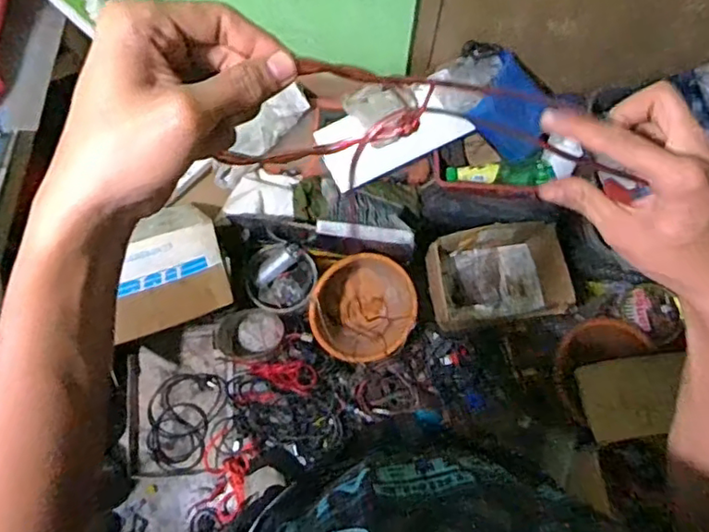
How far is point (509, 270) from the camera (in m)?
1.35
